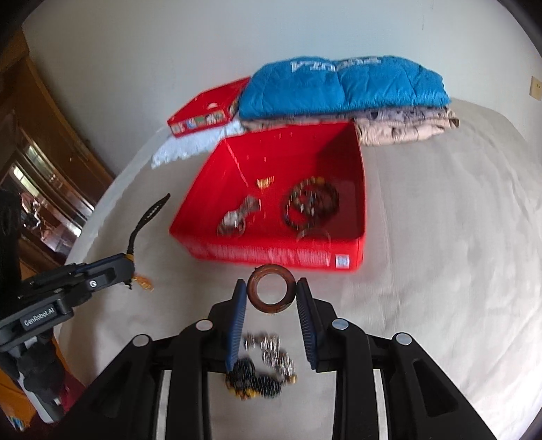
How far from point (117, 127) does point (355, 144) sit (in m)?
1.291

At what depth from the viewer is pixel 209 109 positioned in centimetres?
52.0

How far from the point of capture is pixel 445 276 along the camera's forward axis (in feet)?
0.622

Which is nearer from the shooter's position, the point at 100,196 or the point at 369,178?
the point at 369,178

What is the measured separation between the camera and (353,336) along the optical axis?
2.69 inches

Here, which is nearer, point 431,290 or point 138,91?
point 431,290

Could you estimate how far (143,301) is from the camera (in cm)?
29.8

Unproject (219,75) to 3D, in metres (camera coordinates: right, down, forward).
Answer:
(-0.189, -0.538, 0.646)

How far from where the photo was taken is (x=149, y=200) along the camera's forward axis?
18.74 inches

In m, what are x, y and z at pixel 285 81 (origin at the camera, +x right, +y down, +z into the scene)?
(0.033, -0.312, 0.410)

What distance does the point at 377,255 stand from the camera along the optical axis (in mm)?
238

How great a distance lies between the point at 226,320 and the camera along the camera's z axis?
0.083 metres

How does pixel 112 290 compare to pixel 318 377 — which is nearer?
pixel 318 377

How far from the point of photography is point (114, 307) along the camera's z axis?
1.014 feet

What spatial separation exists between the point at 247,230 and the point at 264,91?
1.084ft

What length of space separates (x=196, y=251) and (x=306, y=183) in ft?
0.651

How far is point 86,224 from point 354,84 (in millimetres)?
913

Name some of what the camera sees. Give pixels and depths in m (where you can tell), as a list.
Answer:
- beaded bracelet (311,203)
- silver chain (273,350)
- folded blue quilt (341,86): 0.359 m
- red box (271,255): 0.244 m
- black bead necklace (252,381)
- brown ring bangle (270,289)
